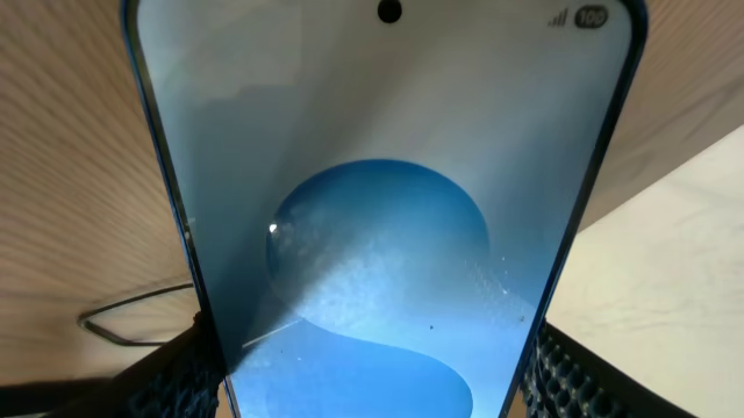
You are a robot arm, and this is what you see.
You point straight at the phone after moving 0cm right and 6cm up.
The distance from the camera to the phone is 6cm.
